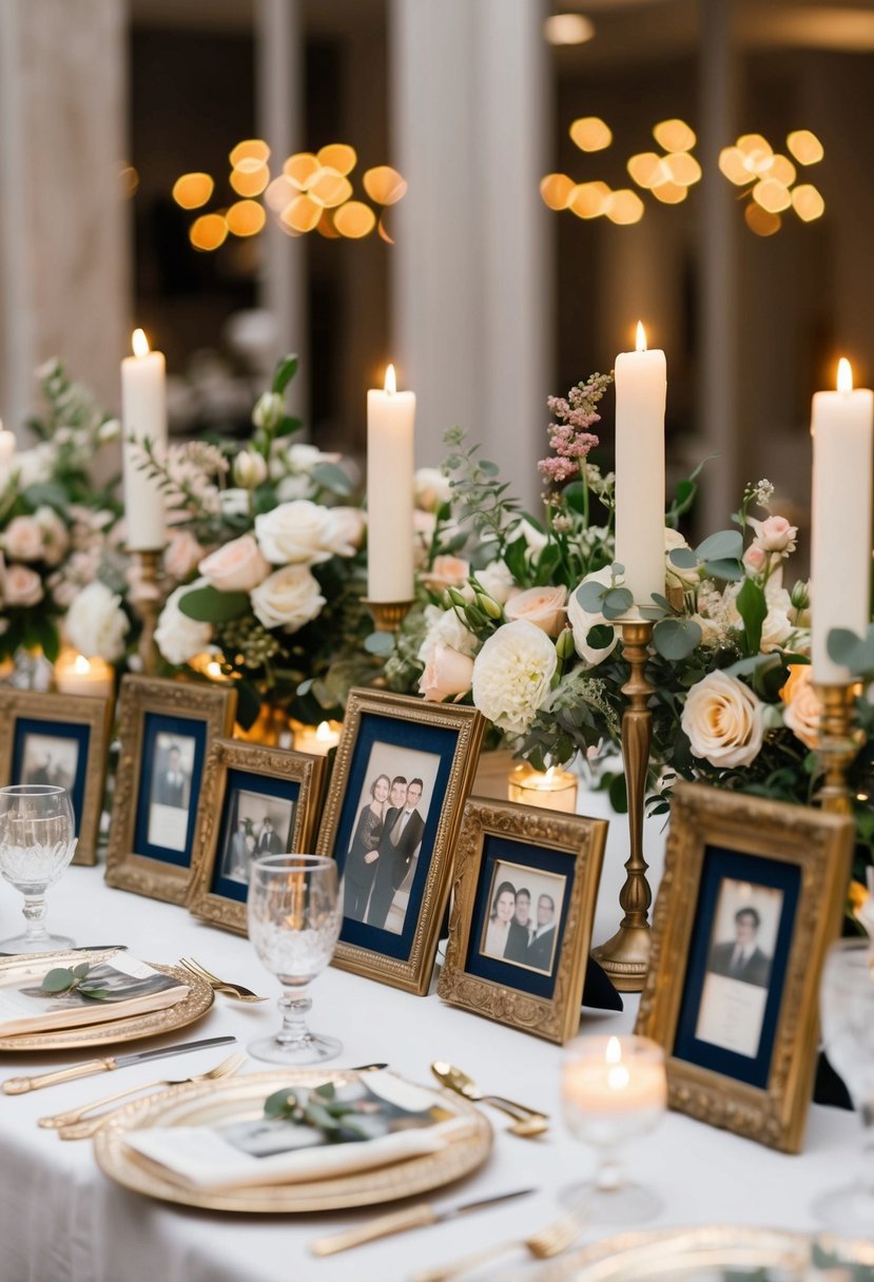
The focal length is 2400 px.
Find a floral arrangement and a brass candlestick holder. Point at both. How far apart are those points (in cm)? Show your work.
Floral arrangement: pixel (266, 564), depth ~ 242.8 cm
Brass candlestick holder: pixel (636, 764), depth ~ 195.2 cm
Gap across the image ~ 38.0 cm
Depth gap = 242.8 - 195.2 = 47.6 cm
Straight-line distance = sqrt(gap across the image**2 + depth gap**2) = sqrt(38.0**2 + 47.6**2) = 60.9 cm
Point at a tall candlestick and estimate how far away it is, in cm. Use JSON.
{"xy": [841, 518], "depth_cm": 172.0}
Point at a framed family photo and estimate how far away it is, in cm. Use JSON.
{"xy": [744, 957], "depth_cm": 172.3}
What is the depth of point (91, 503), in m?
2.954
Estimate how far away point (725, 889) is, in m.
1.745
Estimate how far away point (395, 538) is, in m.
2.247
